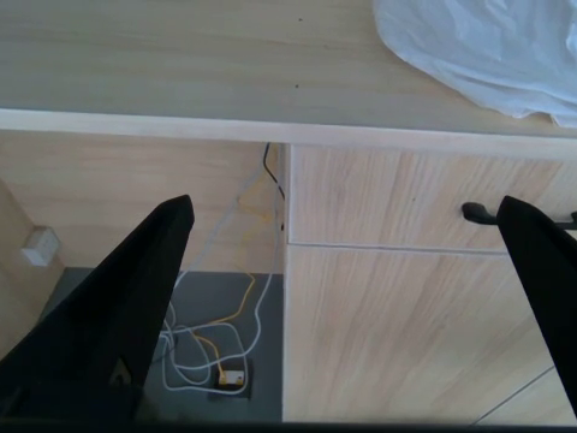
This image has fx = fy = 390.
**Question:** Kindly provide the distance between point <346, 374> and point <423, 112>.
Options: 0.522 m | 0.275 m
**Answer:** 0.522 m

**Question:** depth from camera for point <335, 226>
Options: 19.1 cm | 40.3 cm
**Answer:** 40.3 cm

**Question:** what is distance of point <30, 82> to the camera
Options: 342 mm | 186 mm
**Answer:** 342 mm

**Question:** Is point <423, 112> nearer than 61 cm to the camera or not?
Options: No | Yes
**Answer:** Yes

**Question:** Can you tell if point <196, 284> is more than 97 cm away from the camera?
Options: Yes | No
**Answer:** Yes

